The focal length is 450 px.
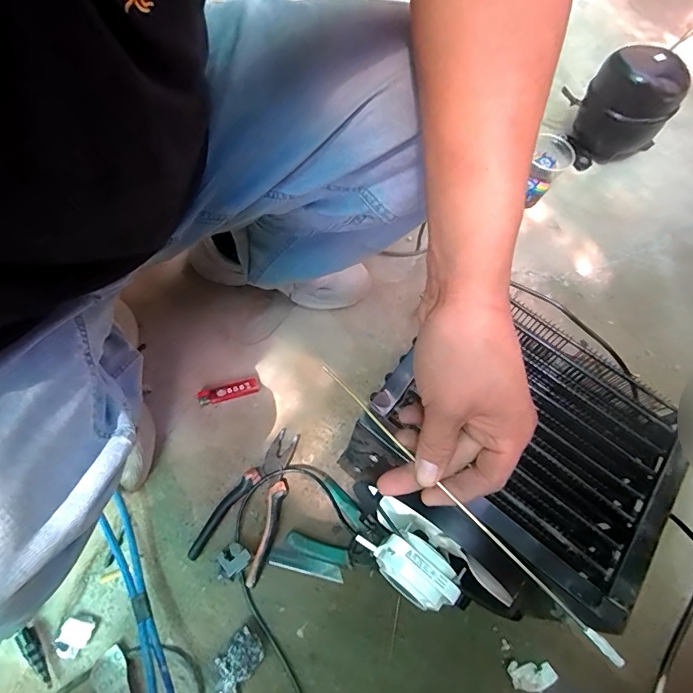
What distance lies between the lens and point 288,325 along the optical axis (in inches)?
27.89

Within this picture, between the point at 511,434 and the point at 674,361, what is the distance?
1.961 feet

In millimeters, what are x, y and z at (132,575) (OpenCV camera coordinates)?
(-246, 263, 517)

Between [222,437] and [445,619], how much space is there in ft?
1.217

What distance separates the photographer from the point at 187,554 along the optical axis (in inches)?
22.29

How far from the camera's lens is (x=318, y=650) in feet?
1.749

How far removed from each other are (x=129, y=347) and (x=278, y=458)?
0.787 ft

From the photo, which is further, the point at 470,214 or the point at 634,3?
the point at 634,3

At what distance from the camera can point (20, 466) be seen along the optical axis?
236mm

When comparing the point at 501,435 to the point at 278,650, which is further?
the point at 278,650

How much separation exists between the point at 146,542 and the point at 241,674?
19.1 cm

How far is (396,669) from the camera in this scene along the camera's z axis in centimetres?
52.7

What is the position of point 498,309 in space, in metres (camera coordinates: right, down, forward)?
(0.083, -0.020, 0.245)

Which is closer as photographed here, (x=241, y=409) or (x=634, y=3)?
(x=241, y=409)

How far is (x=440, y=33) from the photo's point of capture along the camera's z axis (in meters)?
0.249

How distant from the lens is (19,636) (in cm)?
48.7

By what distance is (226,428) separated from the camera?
2.078 feet

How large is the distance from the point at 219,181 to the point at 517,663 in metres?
0.624

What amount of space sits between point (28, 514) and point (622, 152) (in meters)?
1.060

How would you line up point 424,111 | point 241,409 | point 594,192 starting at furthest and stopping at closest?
1. point 594,192
2. point 241,409
3. point 424,111

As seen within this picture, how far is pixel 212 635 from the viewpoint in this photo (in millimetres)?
526

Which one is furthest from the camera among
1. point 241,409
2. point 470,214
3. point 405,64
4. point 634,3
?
point 634,3

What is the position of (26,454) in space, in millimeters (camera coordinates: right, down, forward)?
(-173, 58, 242)
